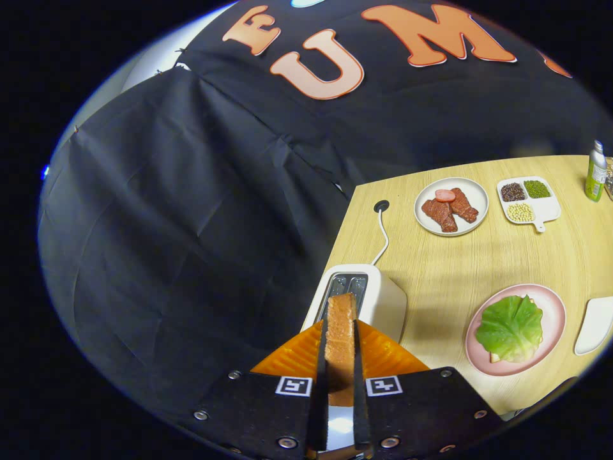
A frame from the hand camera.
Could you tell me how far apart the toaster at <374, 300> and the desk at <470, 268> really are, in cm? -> Around 23.7 cm.
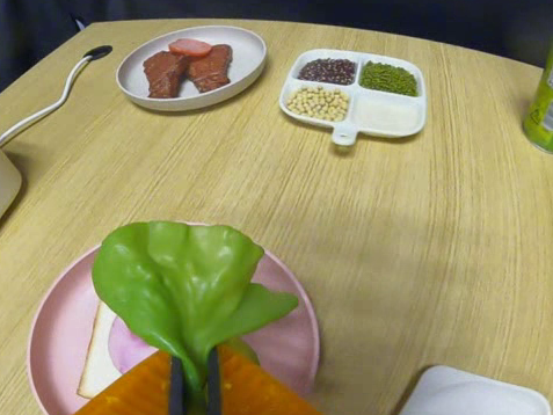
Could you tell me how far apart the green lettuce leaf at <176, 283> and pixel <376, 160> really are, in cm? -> Around 25.3 cm.
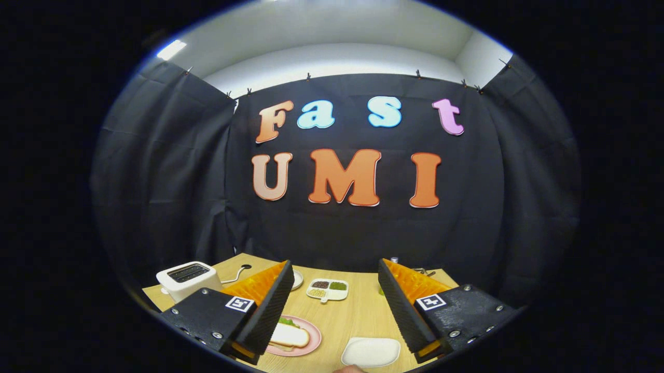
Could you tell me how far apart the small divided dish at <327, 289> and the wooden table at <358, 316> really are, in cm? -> Around 19.0 cm.
